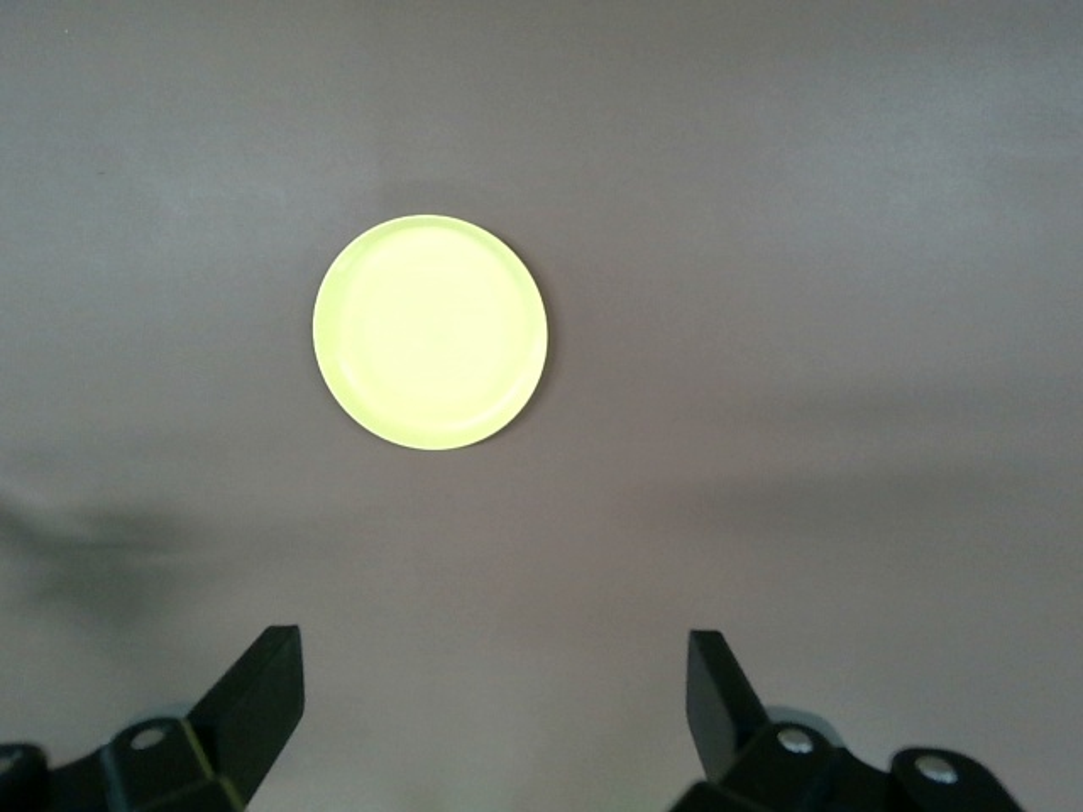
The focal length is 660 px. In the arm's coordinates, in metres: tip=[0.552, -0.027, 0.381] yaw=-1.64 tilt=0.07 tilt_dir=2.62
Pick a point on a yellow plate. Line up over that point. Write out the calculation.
Yellow plate: at (430, 332)
Spot straight below the gripper: (542, 398)
Gap right in the image ≈ -0.089 m
Gap up in the image ≈ 0.054 m
Image right, in the arm's axes = (cos(yaw), sin(yaw)) = (cos(-1.64), sin(-1.64)) = (-0.069, -0.998)
Image up, in the arm's axes = (-sin(yaw), cos(yaw)) = (0.998, -0.069)
Move = gap right · image right + gap up · image up = -0.089 · (-0.069, -0.998) + 0.054 · (0.998, -0.069) = (0.060, 0.085) m
Goal = tip + move = (0.552, -0.027) + (0.060, 0.085) = (0.612, 0.058) m
Distance to move = √(0.060² + 0.085²) = 0.104 m
Lined up before moving (within 0.02 m)? 0.104 ≥ 0.02, so no
